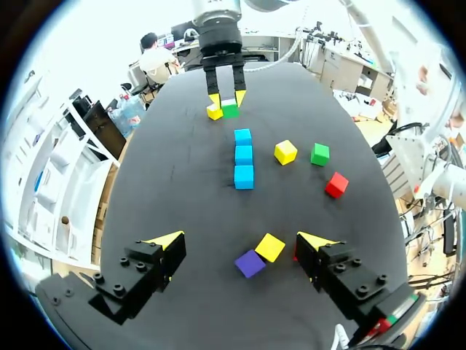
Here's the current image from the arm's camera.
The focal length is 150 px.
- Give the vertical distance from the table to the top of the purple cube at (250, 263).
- Its top is 0.030 meters up.
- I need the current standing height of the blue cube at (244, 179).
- It's 0.029 meters tall.
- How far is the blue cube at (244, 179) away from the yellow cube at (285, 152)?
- It's about 0.090 meters.
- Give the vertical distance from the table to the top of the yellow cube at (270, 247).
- It reaches 0.030 meters.
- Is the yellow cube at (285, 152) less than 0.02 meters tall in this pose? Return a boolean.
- False
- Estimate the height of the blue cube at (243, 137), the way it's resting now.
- It's 0.029 meters tall.
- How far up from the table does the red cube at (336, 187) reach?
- It stands 0.030 meters high.
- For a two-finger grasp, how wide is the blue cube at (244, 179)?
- The blue cube at (244, 179): about 0.030 meters.
